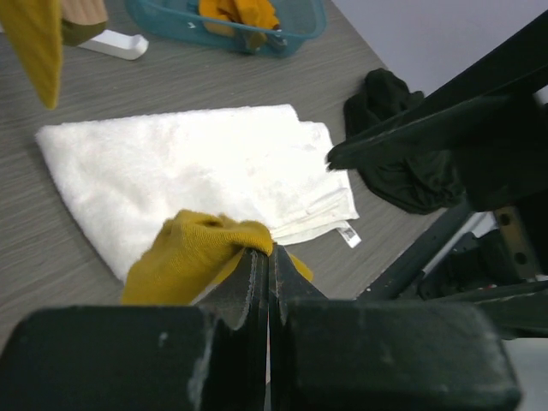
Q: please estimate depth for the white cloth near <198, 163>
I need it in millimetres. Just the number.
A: 432
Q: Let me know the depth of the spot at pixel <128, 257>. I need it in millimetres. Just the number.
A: 334
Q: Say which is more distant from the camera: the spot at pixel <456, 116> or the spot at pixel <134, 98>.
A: spot at pixel <134, 98>
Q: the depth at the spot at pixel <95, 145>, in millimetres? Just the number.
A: 380
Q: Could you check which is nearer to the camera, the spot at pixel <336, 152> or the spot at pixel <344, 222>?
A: spot at pixel <336, 152>
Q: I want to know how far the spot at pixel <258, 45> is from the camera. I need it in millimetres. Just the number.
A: 577
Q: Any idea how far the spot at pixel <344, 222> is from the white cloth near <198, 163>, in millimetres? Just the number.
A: 237
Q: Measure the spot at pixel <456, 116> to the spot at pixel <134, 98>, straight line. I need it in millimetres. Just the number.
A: 444
